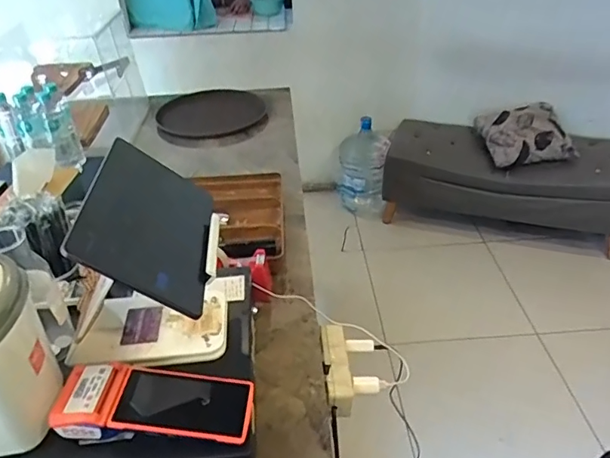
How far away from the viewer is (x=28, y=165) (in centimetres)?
101.4

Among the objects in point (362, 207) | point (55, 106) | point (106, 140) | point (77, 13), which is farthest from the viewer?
point (362, 207)

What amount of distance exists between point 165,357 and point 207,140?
83.3 centimetres

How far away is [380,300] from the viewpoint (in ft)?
7.202

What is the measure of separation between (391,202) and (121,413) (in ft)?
6.707

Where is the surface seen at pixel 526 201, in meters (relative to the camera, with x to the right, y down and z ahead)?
(1.060, -0.132, 2.404)

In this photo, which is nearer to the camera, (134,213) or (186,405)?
(134,213)

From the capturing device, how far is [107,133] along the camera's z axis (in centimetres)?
142.8

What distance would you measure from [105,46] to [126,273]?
104.6cm

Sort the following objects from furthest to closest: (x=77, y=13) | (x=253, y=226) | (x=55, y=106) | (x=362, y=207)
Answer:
(x=362, y=207), (x=77, y=13), (x=55, y=106), (x=253, y=226)

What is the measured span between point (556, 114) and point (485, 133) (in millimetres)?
307

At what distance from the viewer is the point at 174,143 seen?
54.72 inches

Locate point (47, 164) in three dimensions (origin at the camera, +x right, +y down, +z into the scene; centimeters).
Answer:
(-53.7, -13.4, 104.7)

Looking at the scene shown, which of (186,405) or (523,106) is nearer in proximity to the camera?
(186,405)

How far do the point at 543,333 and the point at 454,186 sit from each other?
0.763 meters

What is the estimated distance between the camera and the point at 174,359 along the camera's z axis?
0.667 m

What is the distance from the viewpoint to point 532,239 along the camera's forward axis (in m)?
2.459

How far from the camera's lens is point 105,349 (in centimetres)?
66.1

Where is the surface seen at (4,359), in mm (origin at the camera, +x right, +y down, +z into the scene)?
(-309, 134, 518)

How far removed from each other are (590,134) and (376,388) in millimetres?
2197

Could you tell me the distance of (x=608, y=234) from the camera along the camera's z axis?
7.813 ft

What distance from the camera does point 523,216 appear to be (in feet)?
7.955
